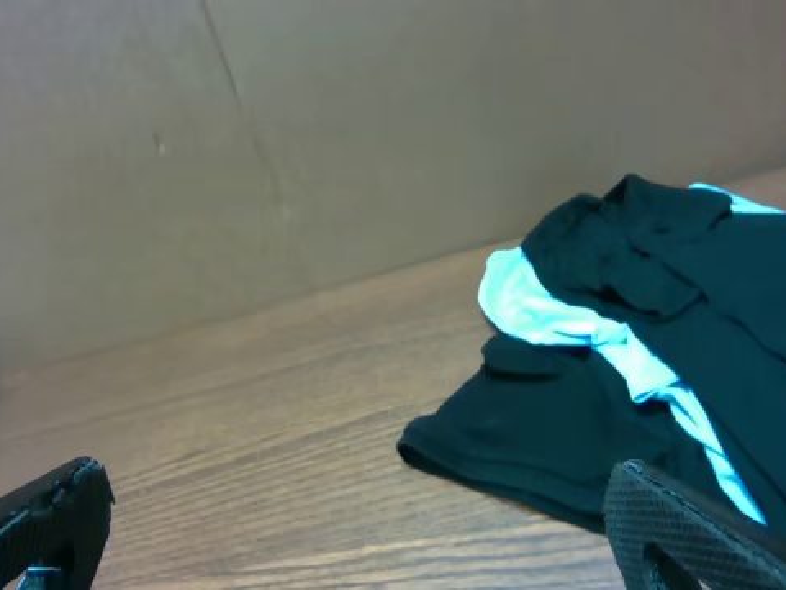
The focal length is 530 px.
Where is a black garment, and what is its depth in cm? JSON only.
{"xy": [542, 423], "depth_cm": 33.5}
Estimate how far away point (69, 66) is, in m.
0.53
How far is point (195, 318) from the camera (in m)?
0.68
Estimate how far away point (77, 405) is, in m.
0.58
